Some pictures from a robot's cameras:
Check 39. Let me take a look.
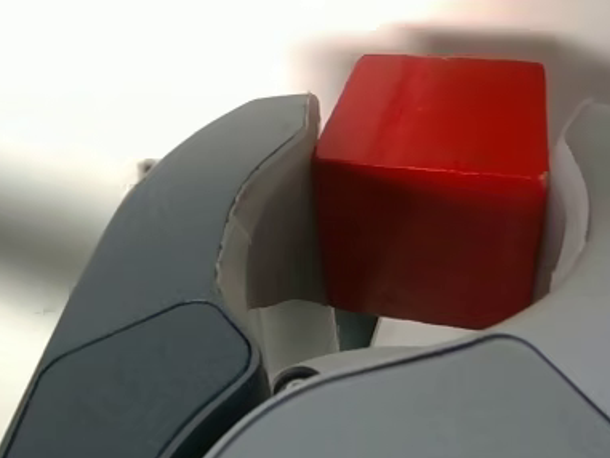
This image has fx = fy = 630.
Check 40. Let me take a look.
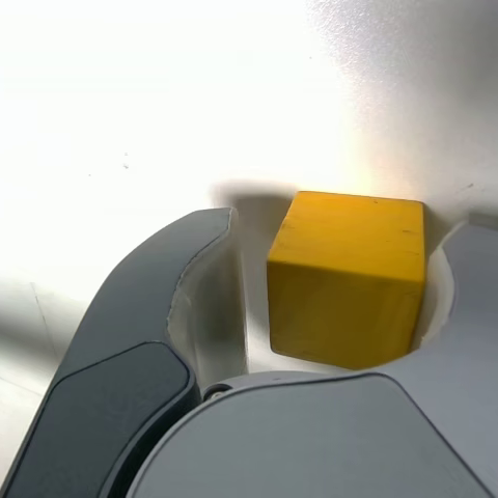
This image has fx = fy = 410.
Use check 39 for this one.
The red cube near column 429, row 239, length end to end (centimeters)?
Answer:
around 5 cm
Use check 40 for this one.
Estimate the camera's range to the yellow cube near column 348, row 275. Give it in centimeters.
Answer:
around 10 cm
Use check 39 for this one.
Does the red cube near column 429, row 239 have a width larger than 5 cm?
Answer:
no
